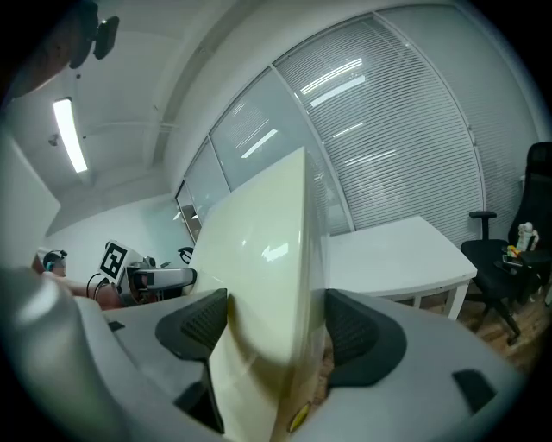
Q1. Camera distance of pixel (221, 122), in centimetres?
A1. 121.9 cm

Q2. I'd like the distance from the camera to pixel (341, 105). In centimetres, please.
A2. 66.0 cm

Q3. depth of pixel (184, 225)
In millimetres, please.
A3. 2530 mm

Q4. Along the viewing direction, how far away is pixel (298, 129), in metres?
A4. 0.868 m

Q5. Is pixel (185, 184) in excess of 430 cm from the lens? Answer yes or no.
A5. No

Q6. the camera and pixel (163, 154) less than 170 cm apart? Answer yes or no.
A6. No

